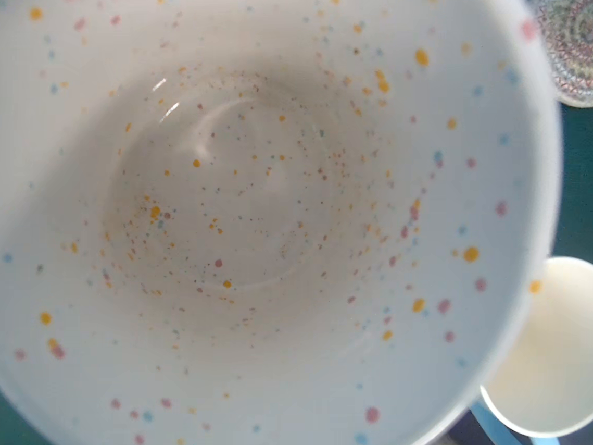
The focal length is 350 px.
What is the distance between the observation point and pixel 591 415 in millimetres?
196

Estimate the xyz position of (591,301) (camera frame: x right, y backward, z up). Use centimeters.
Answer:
(14.4, -20.1, -3.7)

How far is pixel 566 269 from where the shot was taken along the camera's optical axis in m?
0.20

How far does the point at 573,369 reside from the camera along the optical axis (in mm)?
209

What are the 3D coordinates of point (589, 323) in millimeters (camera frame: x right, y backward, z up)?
(146, -205, -48)

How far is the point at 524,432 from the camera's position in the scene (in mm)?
190

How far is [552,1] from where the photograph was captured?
0.953ft

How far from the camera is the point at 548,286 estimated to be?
21.4 centimetres

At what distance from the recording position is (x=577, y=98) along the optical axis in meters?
0.30

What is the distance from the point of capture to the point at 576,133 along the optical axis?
1.025 feet

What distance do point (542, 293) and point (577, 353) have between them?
30mm

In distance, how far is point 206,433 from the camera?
0.232ft

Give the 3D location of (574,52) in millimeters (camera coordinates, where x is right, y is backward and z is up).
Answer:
(201, -298, 118)
